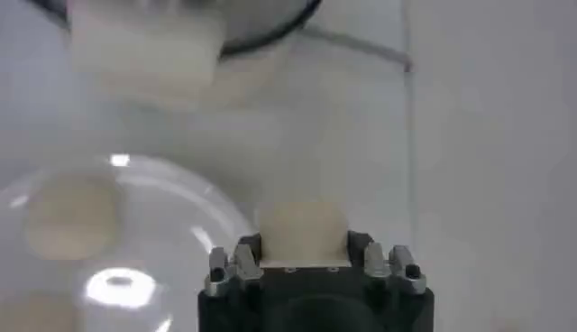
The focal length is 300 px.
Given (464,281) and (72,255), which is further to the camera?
(464,281)

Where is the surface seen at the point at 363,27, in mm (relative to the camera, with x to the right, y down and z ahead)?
(103, -201, 413)

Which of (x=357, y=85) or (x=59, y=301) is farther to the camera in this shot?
(x=357, y=85)

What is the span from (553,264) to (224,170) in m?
0.499

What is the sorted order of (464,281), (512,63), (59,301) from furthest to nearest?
(512,63) > (464,281) > (59,301)

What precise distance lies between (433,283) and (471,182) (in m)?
0.149

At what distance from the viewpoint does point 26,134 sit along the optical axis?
291 millimetres

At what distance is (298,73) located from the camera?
14.89 inches

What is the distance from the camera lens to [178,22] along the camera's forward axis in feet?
0.686

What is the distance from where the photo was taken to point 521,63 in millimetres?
454

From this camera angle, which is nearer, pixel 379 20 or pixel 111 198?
pixel 111 198

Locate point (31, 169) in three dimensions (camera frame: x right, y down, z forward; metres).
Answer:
(-0.258, -0.001, 0.288)

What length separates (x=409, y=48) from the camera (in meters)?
0.428

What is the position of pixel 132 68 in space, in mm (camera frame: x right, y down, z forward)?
(-117, -75, 215)

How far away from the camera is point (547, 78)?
0.460 meters

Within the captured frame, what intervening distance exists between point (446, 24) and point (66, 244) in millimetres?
556

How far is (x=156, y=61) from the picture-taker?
0.706 feet

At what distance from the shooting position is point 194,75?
225mm

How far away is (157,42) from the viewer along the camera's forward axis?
0.690ft

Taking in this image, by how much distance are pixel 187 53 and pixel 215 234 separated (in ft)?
0.614

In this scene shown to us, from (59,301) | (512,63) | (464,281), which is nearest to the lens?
(59,301)

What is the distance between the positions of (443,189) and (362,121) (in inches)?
5.84

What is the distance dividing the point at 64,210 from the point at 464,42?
55.7cm
